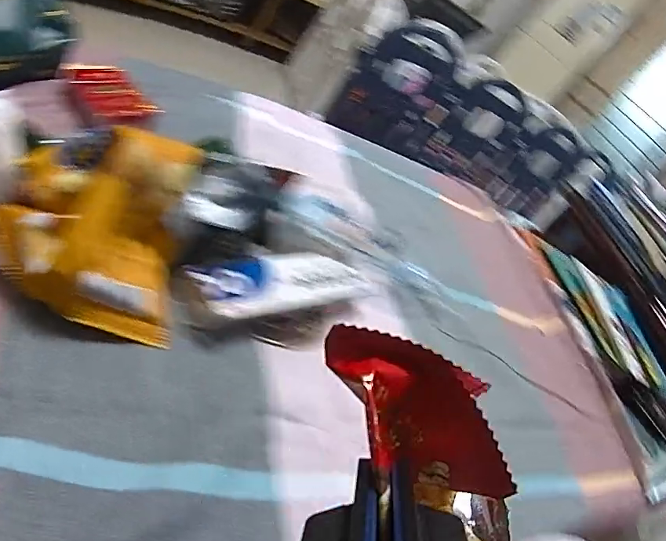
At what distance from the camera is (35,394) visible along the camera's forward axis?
7.50 inches

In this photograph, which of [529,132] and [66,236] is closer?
[66,236]

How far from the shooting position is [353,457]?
261 mm

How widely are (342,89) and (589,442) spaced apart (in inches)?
55.79

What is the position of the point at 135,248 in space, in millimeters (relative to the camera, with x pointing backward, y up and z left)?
(-256, 15, 111)

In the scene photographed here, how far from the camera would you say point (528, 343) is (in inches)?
18.75

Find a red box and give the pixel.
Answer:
(106, 85)

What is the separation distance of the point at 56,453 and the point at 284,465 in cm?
11.7

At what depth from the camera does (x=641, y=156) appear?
246.5cm

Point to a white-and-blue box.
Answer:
[282,281]

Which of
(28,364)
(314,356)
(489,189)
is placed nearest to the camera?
(28,364)

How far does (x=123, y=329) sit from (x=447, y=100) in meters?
1.617

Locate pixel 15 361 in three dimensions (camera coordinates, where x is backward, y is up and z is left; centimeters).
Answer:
(-19.6, -3.6, 15.7)

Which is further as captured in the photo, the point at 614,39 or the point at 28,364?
the point at 614,39

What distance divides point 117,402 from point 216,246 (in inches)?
4.33

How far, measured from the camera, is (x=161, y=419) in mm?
219

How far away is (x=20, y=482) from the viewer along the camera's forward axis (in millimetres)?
157

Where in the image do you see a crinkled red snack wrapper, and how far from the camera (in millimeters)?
(416,398), 117 millimeters

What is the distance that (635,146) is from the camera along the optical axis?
2509mm

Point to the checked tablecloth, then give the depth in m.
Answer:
(125,398), 0.216 m

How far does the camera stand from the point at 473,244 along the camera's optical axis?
22.85 inches
